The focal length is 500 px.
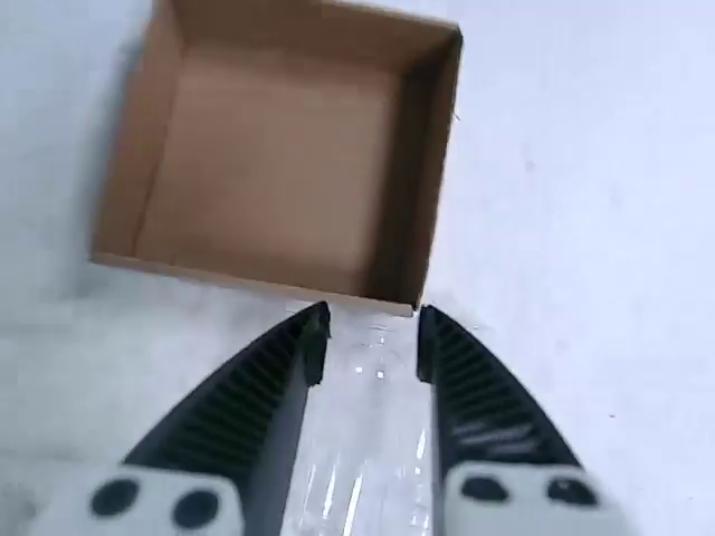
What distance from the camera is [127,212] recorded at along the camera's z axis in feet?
0.884

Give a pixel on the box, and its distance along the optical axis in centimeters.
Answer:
[280, 156], 30.2 centimeters

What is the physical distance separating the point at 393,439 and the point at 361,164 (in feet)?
0.527

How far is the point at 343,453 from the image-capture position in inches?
10.91

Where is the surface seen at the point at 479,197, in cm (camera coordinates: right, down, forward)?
(6.8, -4.4, 31.0)

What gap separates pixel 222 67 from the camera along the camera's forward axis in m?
0.304

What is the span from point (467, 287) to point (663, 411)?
134 mm

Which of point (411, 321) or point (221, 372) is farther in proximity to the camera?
point (411, 321)

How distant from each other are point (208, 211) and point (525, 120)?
0.668 feet

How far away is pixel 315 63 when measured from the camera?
0.988ft

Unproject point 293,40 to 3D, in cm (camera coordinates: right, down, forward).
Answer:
(-4.3, -12.9, 28.5)

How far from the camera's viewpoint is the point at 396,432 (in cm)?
28.1

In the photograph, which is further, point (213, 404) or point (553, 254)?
point (553, 254)

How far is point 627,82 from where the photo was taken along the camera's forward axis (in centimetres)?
32.9

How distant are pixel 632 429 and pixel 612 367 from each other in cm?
3.6

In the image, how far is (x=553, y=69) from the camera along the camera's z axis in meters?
0.327

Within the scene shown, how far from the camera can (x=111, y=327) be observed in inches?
10.96
